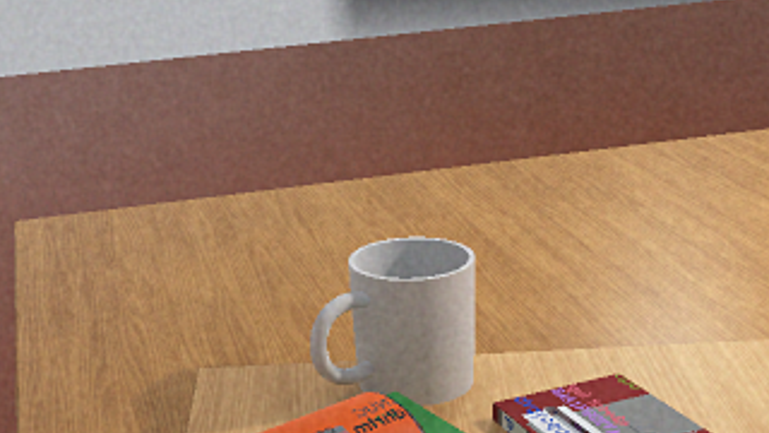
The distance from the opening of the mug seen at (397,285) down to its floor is 7.5 cm.
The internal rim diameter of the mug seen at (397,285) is 6.9 cm.
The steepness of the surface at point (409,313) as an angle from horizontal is 89 deg.
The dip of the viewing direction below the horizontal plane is 18 deg.
